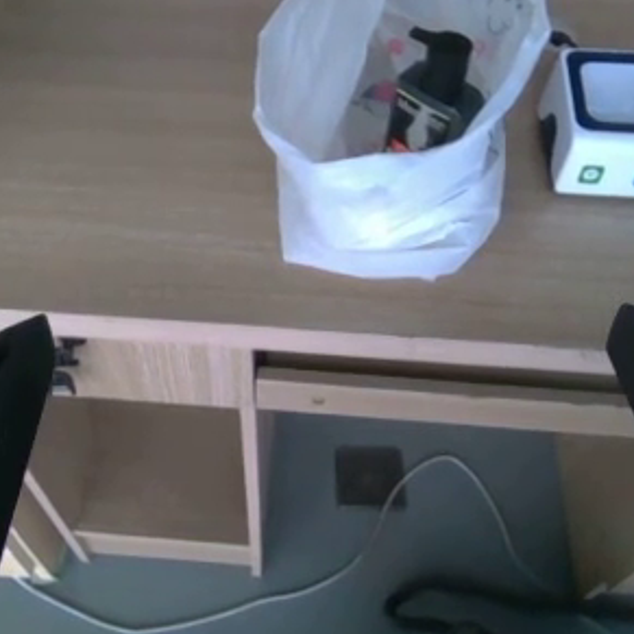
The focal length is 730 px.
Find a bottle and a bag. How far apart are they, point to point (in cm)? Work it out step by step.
Bottle: pixel (439, 103), depth ~ 49.7 cm
Bag: pixel (388, 214), depth ~ 46.9 cm
Gap across the image ~ 9.2 cm
Depth gap = 49.7 - 46.9 = 2.8 cm
Total distance = sqrt(gap across the image**2 + depth gap**2) = sqrt(9.2**2 + 2.8**2) = 9.6 cm
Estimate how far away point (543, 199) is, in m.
0.581
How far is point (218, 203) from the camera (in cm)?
57.5
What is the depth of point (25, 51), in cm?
69.0
